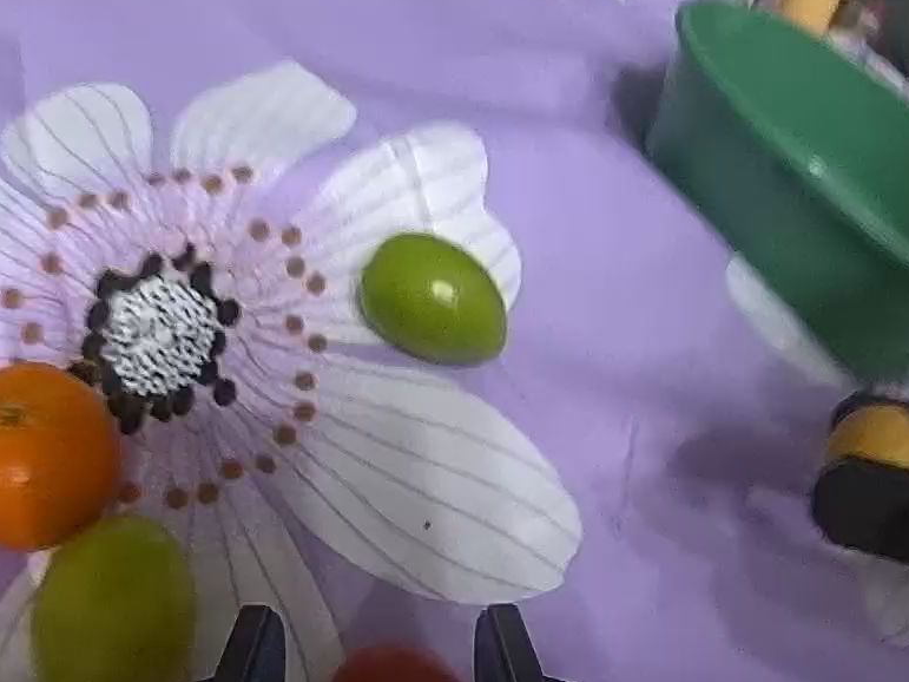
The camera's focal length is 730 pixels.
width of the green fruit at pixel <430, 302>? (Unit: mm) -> ~45 mm
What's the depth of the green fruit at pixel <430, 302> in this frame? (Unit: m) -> ~0.198 m
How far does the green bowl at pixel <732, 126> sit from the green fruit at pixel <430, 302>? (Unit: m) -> ~0.130 m
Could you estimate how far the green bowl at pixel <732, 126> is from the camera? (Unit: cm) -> ~21.6 cm
